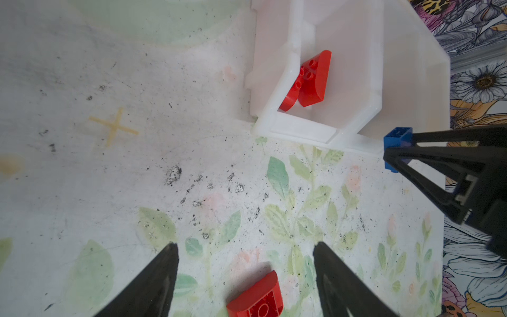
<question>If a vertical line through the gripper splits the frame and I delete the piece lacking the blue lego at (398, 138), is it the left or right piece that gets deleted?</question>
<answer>left</answer>
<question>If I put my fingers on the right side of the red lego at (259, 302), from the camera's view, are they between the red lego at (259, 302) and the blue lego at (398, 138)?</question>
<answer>yes</answer>
